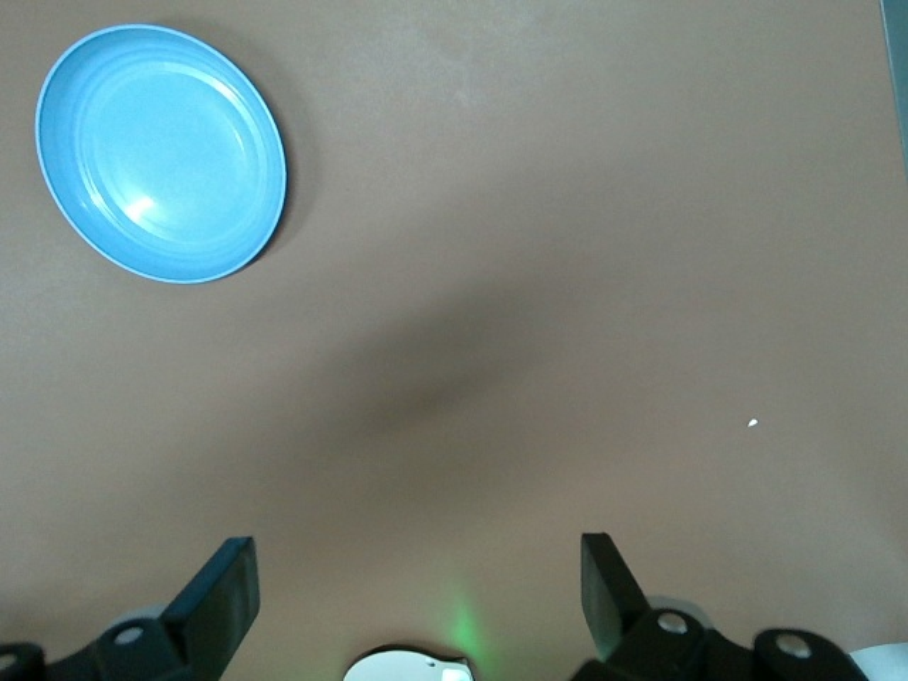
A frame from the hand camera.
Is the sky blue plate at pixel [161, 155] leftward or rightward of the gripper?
Left
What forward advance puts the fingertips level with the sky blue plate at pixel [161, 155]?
Approx. 0.313 metres
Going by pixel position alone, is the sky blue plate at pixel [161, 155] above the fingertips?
Yes
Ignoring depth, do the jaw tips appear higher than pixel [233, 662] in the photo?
Yes
